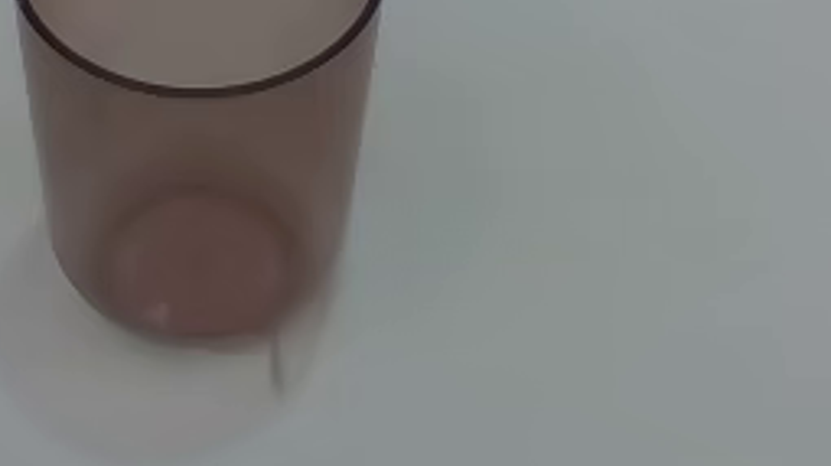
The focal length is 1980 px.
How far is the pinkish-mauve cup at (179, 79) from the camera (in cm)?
33.9
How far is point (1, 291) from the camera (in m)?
0.393
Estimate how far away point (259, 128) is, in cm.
33.0
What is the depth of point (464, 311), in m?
0.387
